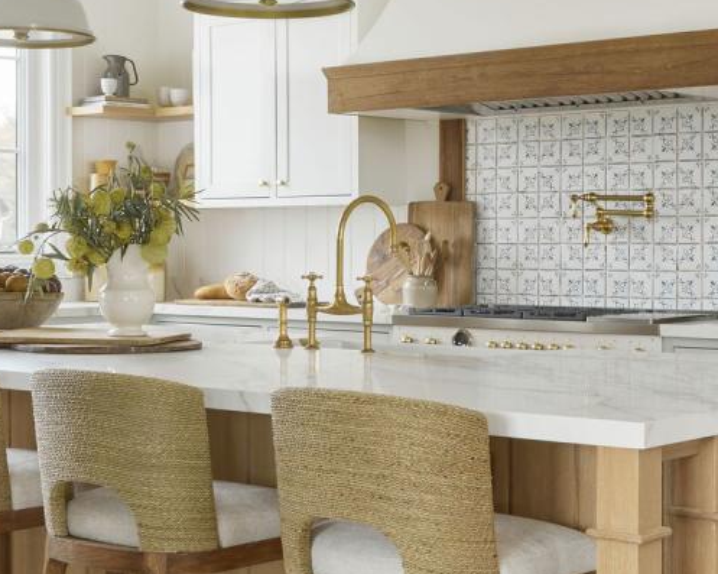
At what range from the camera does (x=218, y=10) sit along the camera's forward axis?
380cm

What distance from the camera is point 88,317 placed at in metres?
6.15

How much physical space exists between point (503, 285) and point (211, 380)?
3.38 metres

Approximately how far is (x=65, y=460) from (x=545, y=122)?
11.9ft

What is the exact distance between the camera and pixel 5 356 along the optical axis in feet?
11.7

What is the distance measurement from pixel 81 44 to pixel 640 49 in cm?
193

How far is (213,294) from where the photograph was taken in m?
6.57

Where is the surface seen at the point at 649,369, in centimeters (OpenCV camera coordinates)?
(60, 17, 316)

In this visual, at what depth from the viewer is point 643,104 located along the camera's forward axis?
5.66 meters

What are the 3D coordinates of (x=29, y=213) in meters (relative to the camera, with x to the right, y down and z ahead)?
(-1.49, -0.33, 6.76)

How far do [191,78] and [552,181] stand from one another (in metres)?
2.04

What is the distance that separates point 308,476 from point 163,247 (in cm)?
144

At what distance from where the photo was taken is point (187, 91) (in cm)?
698

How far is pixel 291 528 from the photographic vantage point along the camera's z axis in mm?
2484

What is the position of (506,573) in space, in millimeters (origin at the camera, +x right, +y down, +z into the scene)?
(229, 445, 2381)

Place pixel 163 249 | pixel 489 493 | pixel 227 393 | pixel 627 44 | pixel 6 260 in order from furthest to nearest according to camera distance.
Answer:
pixel 6 260 > pixel 627 44 > pixel 163 249 > pixel 227 393 > pixel 489 493

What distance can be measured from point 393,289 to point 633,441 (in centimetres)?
405

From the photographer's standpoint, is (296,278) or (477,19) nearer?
(477,19)

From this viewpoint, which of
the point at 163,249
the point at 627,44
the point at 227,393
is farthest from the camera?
the point at 627,44

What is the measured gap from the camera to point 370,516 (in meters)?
2.37

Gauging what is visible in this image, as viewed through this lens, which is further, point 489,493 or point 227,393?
point 227,393

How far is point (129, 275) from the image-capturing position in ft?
12.6

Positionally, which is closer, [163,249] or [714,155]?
[163,249]
